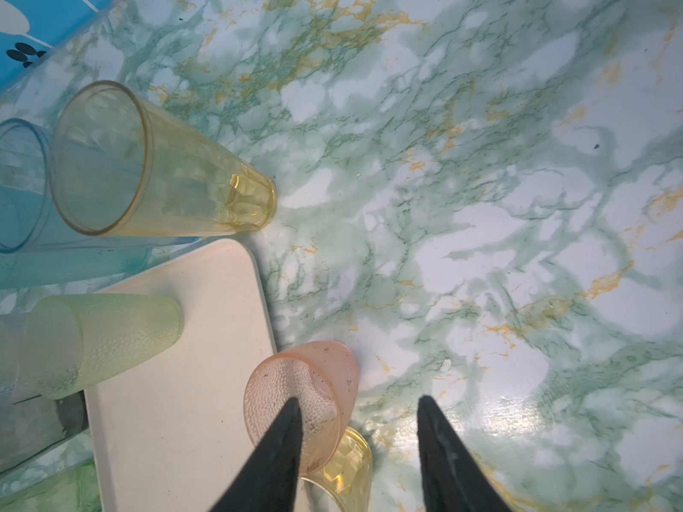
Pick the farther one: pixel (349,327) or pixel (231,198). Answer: Pixel (349,327) is further.
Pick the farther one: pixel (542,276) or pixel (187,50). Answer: Pixel (187,50) is further.
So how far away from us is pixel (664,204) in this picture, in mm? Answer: Estimated at 183 mm.
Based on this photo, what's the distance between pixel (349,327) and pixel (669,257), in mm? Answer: The distance is about 237 mm.
